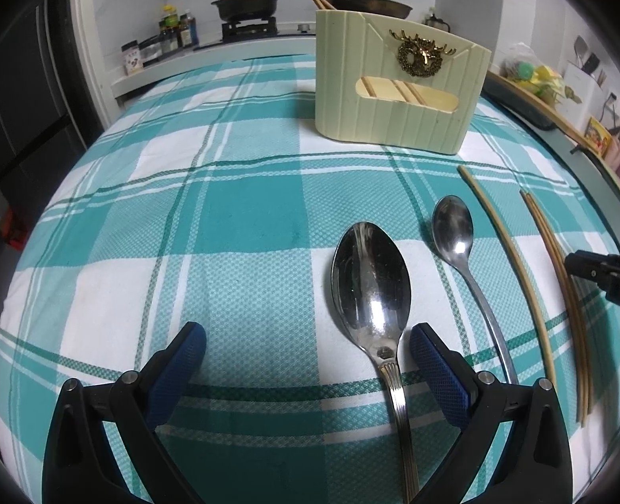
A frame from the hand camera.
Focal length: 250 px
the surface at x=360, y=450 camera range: 7.9 centimeters
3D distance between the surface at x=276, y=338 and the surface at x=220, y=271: 5.0 centimeters
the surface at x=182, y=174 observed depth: 18.5 centimeters
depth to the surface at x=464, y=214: 12.9 centimeters
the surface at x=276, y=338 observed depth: 11.0 centimeters
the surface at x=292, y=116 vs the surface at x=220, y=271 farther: the surface at x=292, y=116
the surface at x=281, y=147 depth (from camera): 20.3 centimeters
